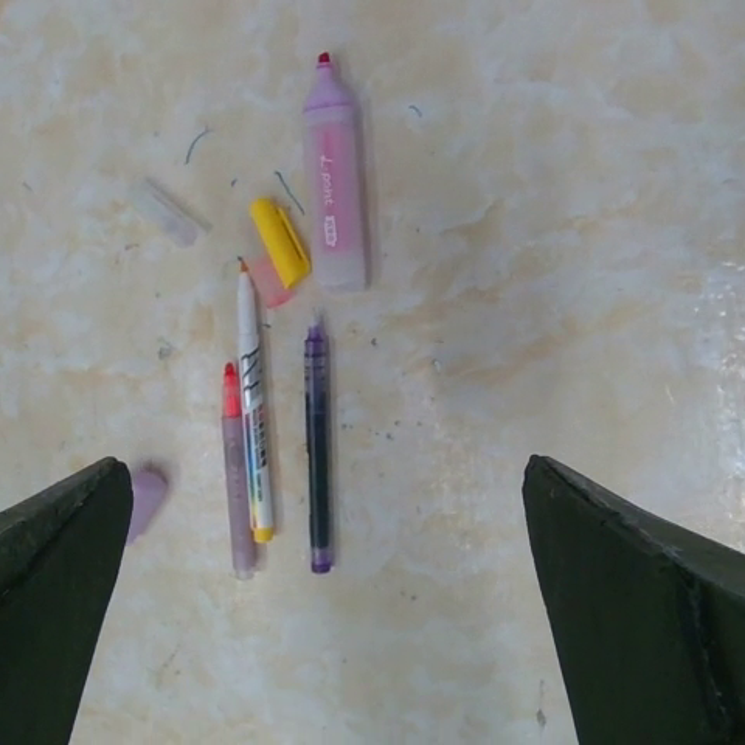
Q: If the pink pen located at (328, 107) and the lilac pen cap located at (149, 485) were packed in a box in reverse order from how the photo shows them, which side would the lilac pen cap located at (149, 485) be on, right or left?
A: right
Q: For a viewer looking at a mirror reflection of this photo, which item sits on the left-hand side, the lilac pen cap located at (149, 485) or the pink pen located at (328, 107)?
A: the pink pen
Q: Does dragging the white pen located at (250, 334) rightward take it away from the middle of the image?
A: no
